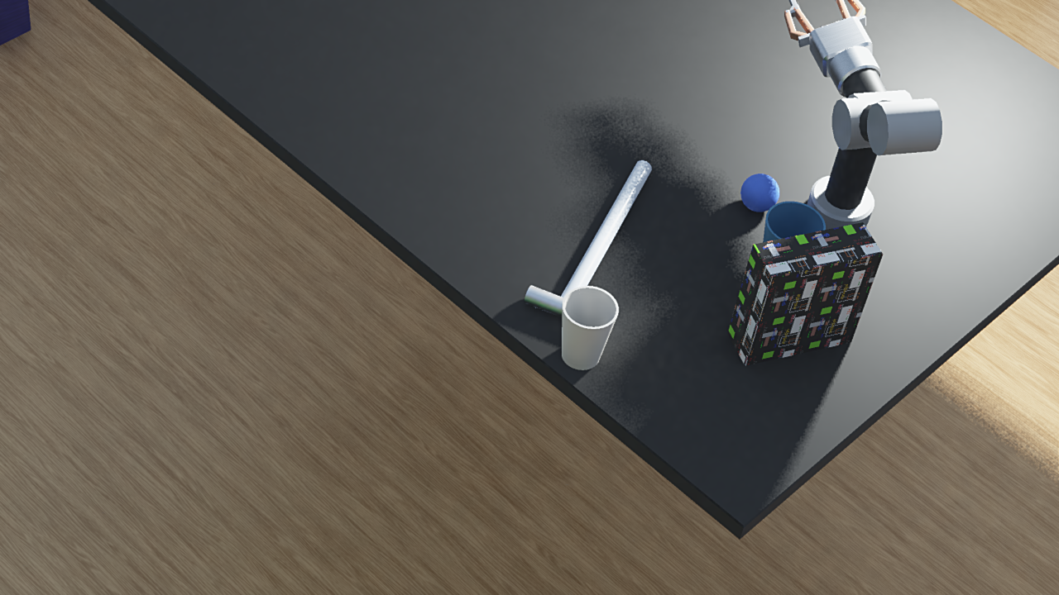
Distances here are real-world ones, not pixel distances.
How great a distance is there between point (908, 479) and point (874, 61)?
1.161m

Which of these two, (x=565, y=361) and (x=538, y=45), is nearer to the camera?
(x=565, y=361)

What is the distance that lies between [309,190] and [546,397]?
0.704 metres

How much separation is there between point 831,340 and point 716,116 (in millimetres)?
472

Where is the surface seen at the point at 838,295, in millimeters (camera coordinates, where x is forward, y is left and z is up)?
(2696, -418, 3)

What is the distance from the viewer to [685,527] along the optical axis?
3653mm

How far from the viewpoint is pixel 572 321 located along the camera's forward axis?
2.632 metres

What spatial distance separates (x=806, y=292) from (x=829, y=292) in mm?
38

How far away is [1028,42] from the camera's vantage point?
4692mm

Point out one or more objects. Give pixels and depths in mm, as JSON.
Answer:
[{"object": "ball", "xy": [759, 192], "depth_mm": 2907}, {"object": "hammer", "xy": [596, 245], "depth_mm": 2832}]

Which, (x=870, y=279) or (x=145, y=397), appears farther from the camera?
(x=145, y=397)

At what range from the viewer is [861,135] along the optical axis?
279.5 centimetres

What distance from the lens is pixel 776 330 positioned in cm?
270.8

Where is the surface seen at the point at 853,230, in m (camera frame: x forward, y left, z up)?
(2.682, -0.436, 0.090)

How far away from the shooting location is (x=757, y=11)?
325.5 cm

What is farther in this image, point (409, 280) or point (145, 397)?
point (409, 280)

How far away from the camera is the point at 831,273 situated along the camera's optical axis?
2.650 meters

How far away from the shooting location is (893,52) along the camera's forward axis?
3225 mm
